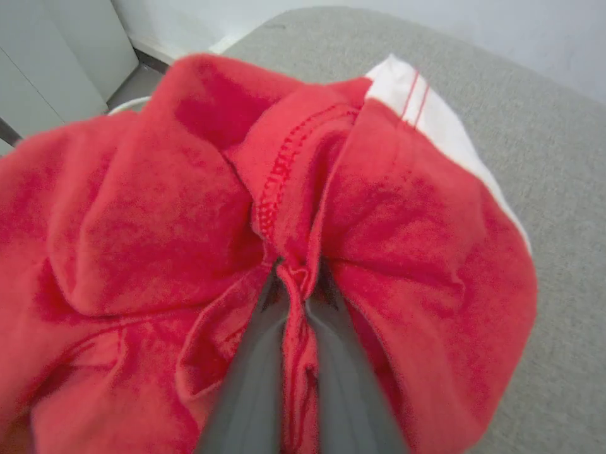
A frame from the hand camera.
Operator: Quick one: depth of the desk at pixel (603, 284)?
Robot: 5.7 inches
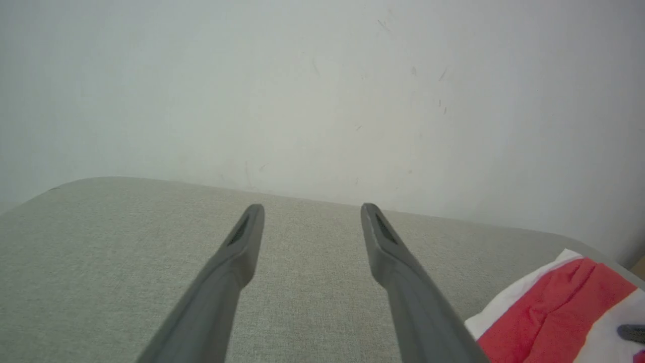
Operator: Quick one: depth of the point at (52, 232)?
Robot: 10.9 inches
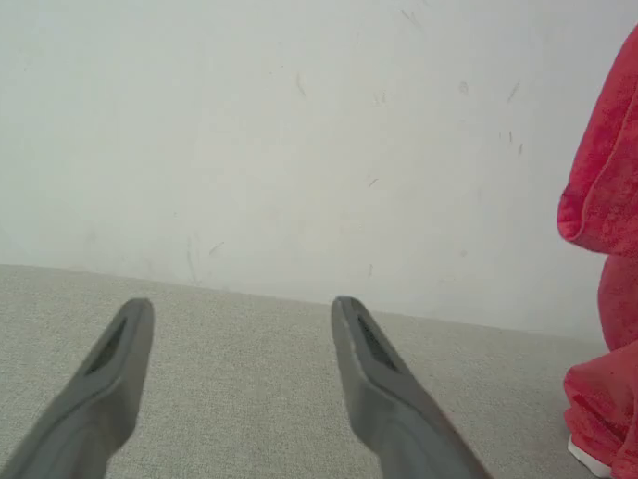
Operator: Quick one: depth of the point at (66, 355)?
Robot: 13.1 inches
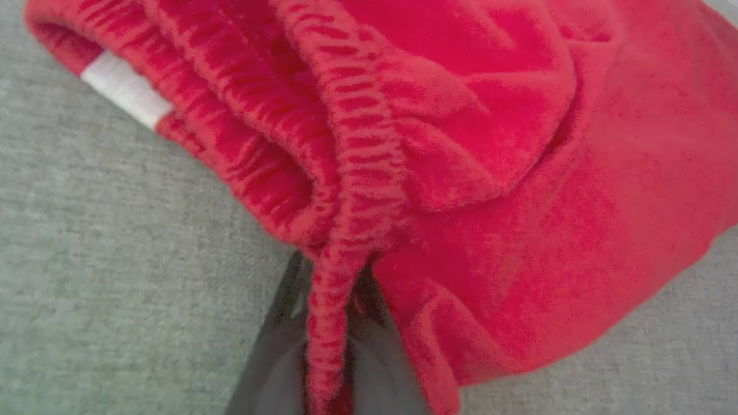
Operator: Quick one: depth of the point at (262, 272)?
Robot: 3.7 inches
